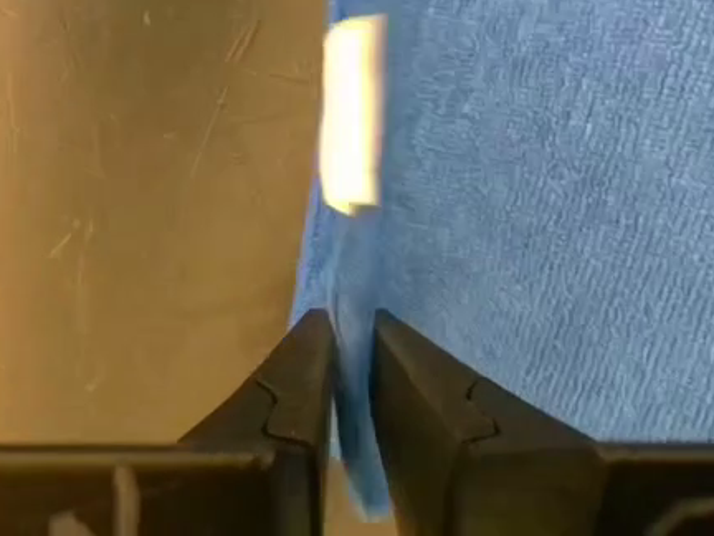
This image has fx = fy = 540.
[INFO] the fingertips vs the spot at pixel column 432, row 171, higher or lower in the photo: lower
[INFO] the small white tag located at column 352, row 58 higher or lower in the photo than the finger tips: higher
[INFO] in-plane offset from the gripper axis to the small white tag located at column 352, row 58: right: 0.2 centimetres; up: 5.3 centimetres
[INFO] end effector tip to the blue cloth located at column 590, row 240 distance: 5.6 centimetres
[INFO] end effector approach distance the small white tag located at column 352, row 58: 3.5 centimetres
